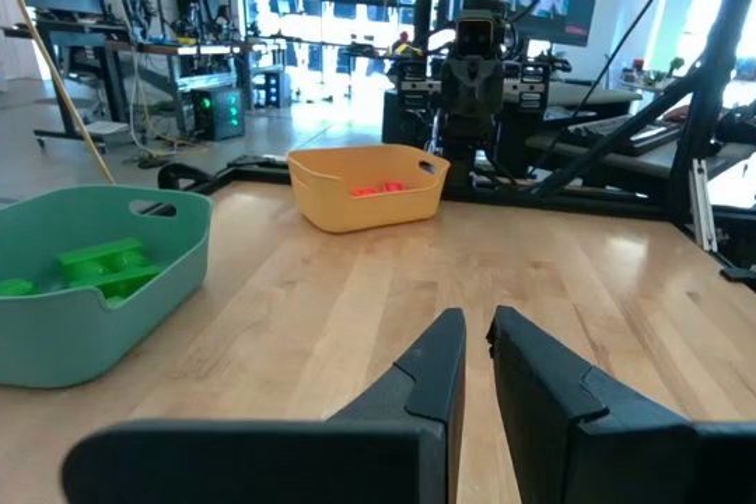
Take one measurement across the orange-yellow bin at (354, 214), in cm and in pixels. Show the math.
Real size: about 19.5 cm
Edges: (294, 192), (443, 183)
Size in the image = sqrt((443 - 294)^2 + (192 - 183)^2) = 149 px
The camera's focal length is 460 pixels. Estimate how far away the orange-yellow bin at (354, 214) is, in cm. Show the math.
Depth = focal length * real size / size in the image = 460 * 19.5 / 149 = 60.2 cm
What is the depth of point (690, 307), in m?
0.48
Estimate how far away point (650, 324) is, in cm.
44.2
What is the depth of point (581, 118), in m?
1.03
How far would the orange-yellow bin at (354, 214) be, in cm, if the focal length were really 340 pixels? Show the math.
Depth = focal length * real size / size in the image = 340 * 19.5 / 149 = 44.5 cm
